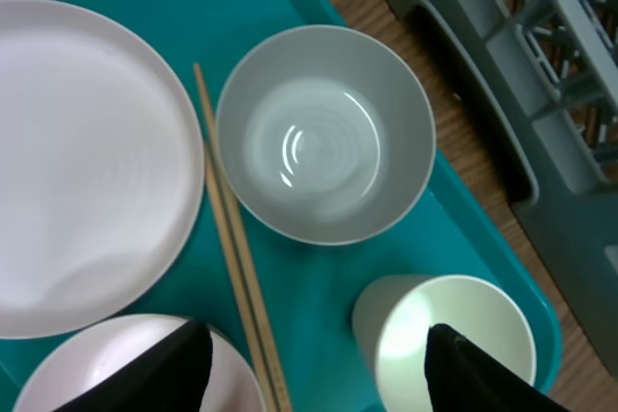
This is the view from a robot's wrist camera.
Please say whether the teal tray seen at <445, 240> lies to the right of the robot's hand. yes
Give me the side offset to the small white cup seen at <477, 318>, measured from the fingertips. No need to be exact. Say it as you would aloud. right: eight centimetres
In this image, how far are the gripper's fingertips from the bowl seen at <327, 132>? No need to be exact. Say it as you would aloud. seventeen centimetres
Robot, how far forward along the gripper's axis is the small white cup seen at <477, 318> from your fingertips? No need to be exact. Say it as you would aloud. seven centimetres
